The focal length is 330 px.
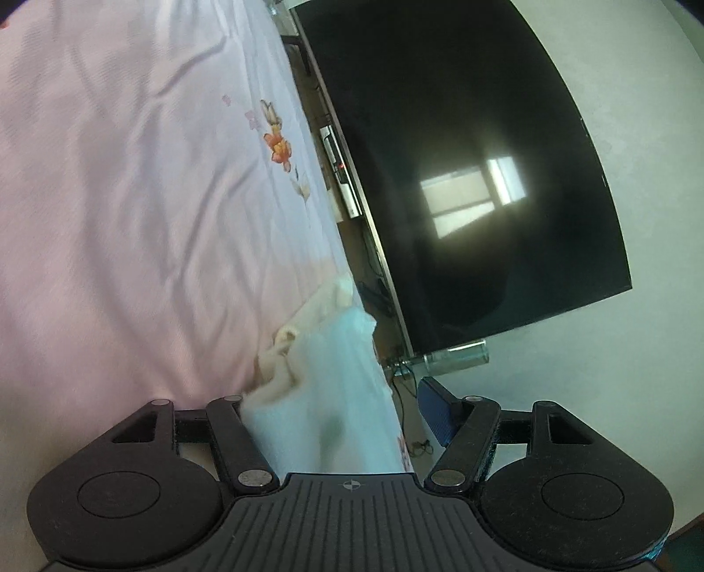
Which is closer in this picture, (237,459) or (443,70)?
(237,459)

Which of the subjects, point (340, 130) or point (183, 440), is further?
point (340, 130)

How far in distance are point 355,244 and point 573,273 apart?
22.36 inches

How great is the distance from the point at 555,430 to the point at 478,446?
2.9cm

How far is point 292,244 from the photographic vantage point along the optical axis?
0.20 meters

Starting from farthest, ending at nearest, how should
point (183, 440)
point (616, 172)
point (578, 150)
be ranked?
1. point (616, 172)
2. point (578, 150)
3. point (183, 440)

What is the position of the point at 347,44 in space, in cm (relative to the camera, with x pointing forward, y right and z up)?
(69.9, -1.3, 71.8)

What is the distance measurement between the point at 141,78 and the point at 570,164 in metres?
0.90

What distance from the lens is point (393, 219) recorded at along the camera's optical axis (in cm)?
77.3

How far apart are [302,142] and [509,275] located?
63.6cm

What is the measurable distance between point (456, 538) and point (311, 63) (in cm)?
99.7

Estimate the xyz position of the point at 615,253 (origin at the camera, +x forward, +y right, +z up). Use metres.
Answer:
(0.665, 0.702, 0.139)

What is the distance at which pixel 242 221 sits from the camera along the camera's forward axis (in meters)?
0.15

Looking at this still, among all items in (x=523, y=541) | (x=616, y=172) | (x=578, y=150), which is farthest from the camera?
(x=616, y=172)

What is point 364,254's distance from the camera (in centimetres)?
83.3

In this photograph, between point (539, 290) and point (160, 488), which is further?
point (539, 290)

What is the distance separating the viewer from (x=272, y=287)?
17.2 cm

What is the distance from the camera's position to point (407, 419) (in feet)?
2.85

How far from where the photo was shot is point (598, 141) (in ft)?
2.64

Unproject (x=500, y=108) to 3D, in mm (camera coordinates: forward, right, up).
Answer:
(665, 375, 499)

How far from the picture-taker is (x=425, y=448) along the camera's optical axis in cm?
97.0

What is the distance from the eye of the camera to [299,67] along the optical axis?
80.2 centimetres

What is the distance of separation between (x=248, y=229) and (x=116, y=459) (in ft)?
0.41
